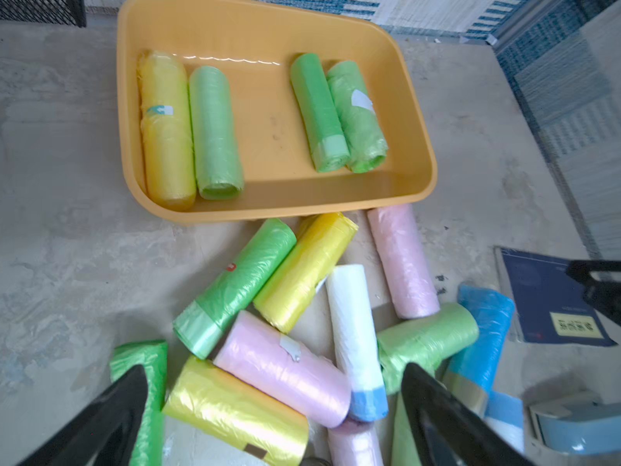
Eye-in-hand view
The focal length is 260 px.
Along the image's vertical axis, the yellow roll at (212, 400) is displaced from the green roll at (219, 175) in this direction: down.
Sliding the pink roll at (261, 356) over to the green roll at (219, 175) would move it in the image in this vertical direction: up.
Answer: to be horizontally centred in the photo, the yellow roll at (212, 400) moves right.
